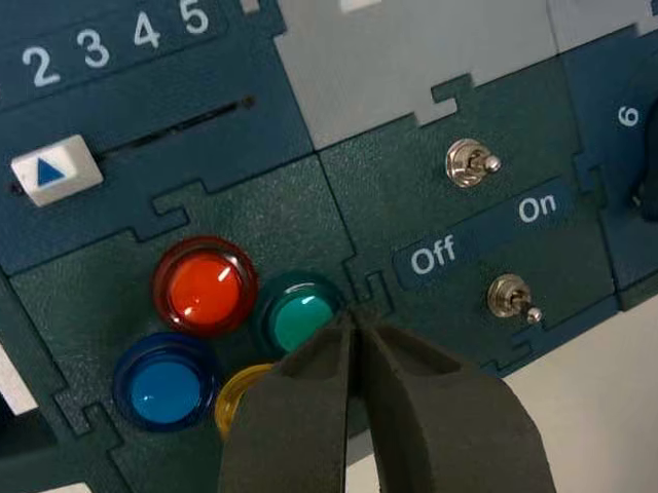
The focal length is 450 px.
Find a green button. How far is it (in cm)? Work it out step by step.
Pixel: (303, 312)
Edge pixels: (274, 337), (321, 297)
Span in the image = √((321 − 274)² + (337 − 297)²) = 62 px
Real span ≈ 2.0 cm
Distance = focal length × real span ÷ span in the image = 450 × 2.0 ÷ 62 = 14.5 cm
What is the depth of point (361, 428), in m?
0.16
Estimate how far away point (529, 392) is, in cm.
28.7
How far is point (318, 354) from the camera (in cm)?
10.0
